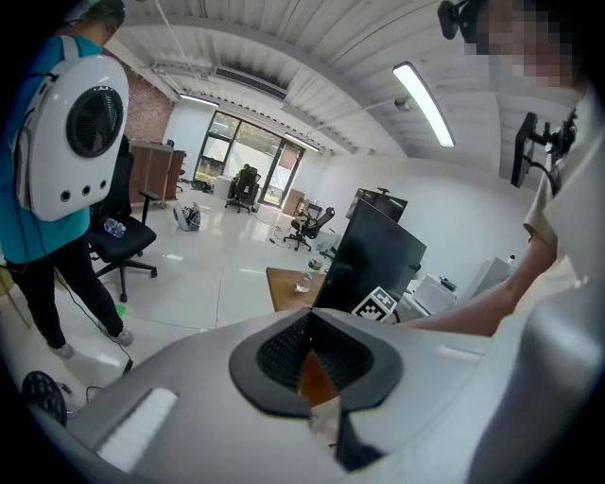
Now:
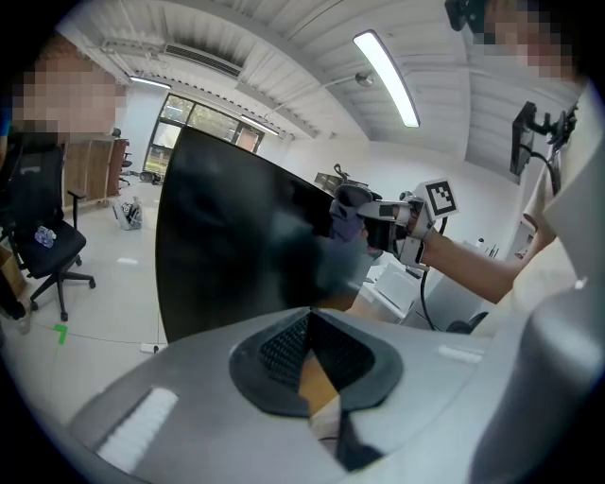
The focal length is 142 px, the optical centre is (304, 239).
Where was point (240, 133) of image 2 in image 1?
[283, 149]
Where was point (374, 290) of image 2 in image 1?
[412, 300]
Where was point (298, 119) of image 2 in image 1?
[338, 137]
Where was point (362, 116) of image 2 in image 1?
[400, 134]
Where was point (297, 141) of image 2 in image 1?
[336, 156]
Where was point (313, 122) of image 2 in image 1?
[352, 139]
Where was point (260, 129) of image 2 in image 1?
[301, 145]
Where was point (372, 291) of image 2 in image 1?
[410, 300]
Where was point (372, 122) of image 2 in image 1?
[410, 139]
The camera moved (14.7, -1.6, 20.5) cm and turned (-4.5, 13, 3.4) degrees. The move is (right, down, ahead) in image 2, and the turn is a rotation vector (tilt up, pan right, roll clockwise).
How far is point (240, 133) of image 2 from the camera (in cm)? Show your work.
Match in image 1: (283, 149)
Lens distortion: too large to triangulate
Depth by eye ≈ 390.5 cm
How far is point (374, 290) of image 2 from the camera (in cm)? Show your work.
Match in image 1: (412, 300)
Lens distortion: too large to triangulate
Depth by eye ≈ 99.1 cm
